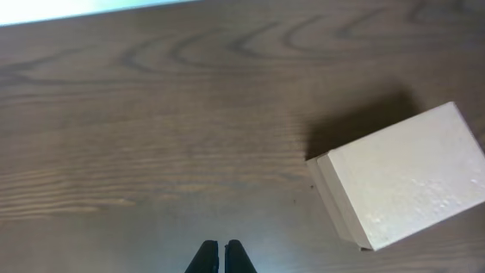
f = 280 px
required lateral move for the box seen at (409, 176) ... right
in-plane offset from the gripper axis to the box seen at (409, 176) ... 25.2 centimeters right, then 11.6 centimeters down
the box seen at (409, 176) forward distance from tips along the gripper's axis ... 25.0 centimeters
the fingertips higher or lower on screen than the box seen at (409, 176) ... lower
